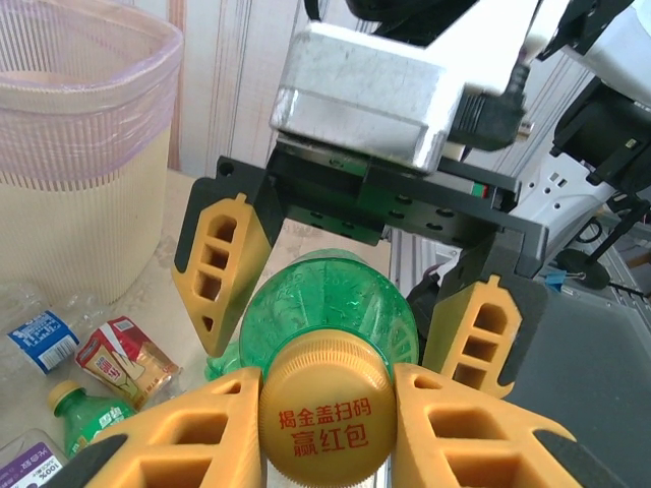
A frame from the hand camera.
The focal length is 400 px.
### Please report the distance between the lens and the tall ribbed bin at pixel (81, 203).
Its depth is about 0.372 m.

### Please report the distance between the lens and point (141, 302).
Its depth is about 0.529 m.

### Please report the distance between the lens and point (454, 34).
Its depth is about 0.089 m.

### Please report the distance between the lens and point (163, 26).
Its depth is about 0.461 m.

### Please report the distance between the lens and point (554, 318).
Its depth is about 0.723 m.

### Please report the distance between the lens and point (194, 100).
Its depth is about 0.730 m.

